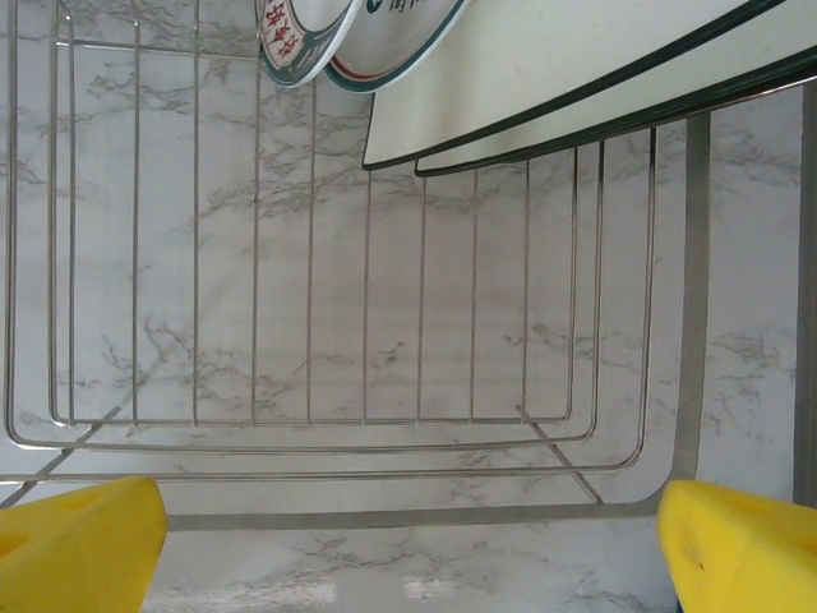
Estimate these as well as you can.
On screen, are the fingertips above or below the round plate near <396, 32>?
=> below
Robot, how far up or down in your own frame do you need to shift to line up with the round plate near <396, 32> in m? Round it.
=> up by 0.09 meters
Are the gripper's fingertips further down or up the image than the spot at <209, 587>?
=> up
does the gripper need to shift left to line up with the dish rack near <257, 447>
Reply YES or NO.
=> YES
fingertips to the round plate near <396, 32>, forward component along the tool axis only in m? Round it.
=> 0.18 meters
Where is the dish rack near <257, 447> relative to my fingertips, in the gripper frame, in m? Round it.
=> left by 0.09 meters, down by 0.12 meters, forward by 0.16 meters
